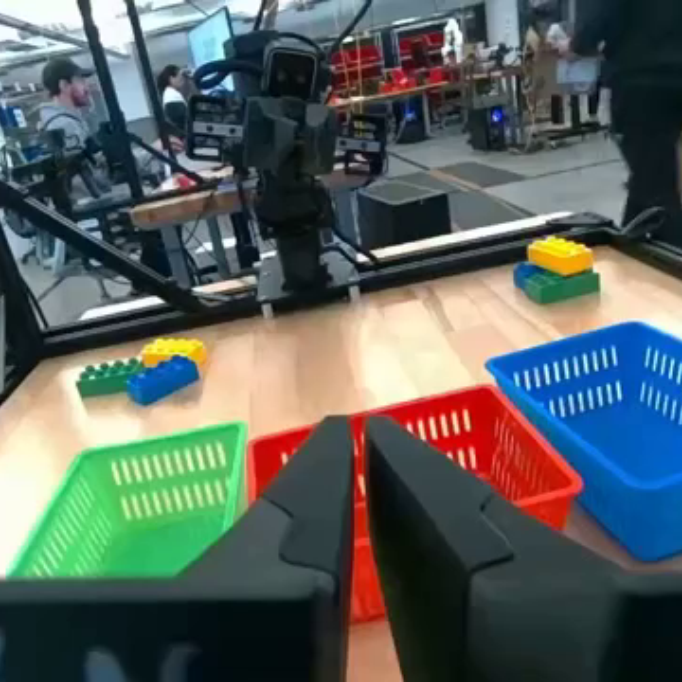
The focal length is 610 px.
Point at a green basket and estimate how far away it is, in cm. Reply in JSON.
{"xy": [146, 502], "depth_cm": 39.6}
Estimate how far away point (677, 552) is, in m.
0.29
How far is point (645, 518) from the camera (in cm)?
27.7
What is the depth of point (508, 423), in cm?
33.5
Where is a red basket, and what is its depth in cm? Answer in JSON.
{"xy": [470, 423], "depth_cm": 36.9}
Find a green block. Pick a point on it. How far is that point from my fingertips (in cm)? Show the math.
Where the fingertips would meet: at (365, 439), depth ≈ 10.9 cm
Green block: at (105, 379), depth ≈ 61.7 cm
Ahead = object depth - fingertip depth = 61.7 - 10.9 = 50.8 cm
Right of the fingertips ≈ -21.3 cm
Down from the fingertips ≈ 2.7 cm
Distance = √(ahead² + right² + down²) = √(50.8² + (-21.3)² + 2.7²) = 55.2 cm
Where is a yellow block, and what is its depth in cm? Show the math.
Pixel: (559, 254)
Edge pixels: (528, 248), (592, 264)
Span in pixels = √((592 - 528)² + (264 - 248)²) = 66 px
Physical span ≈ 6.4 cm
Depth = focal length · physical span / span in pixels = 610 · 6.4 / 66 = 59.2 cm
